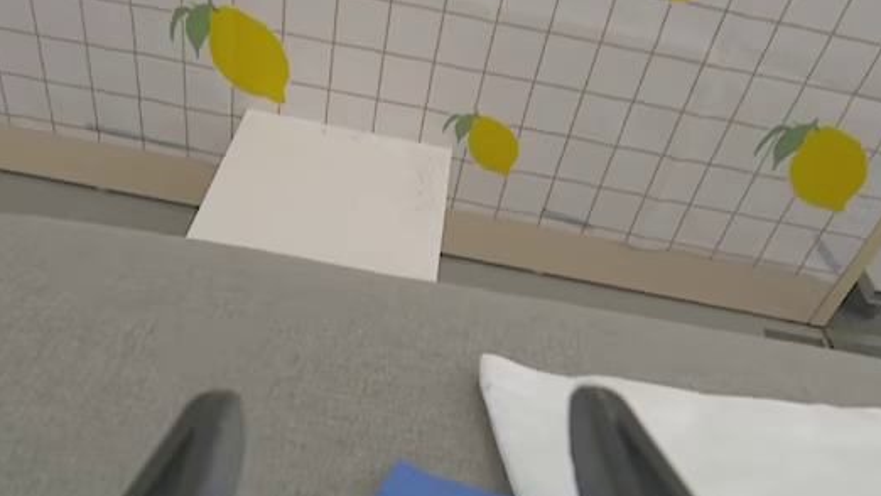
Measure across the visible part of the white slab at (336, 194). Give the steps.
Real size ≈ 21.1 cm
Endpoints: (216, 173), (443, 214)
Size in the image = √((443 - 216)² + (214 - 173)²) = 231 px
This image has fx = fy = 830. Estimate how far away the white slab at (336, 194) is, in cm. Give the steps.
Distance = focal length × real size / size in the image = 830 × 21.1 / 231 = 75.8 cm
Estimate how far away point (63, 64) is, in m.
0.825
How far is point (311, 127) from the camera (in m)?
0.835
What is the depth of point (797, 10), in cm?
69.8
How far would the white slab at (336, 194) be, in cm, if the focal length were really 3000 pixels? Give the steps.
Distance = focal length × real size / size in the image = 3000 × 21.1 / 231 = 274.0 cm
